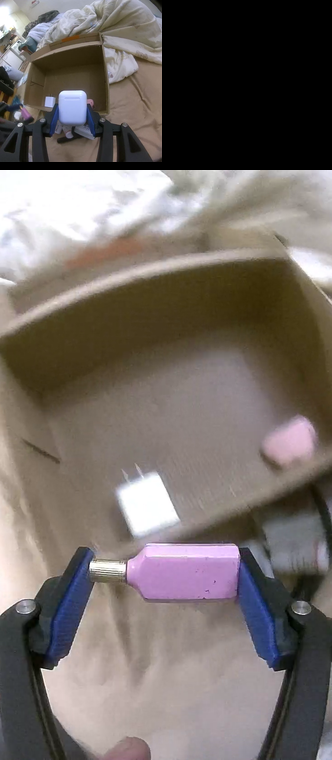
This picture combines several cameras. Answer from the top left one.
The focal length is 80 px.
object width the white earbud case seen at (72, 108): 4.0cm
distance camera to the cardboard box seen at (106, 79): 16.8cm
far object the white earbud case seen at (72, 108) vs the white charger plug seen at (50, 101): the white charger plug
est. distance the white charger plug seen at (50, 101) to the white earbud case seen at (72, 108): 20.3cm
